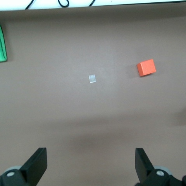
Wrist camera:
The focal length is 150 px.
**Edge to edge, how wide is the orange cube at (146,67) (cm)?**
6.6 cm

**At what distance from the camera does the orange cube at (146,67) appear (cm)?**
55.5 cm

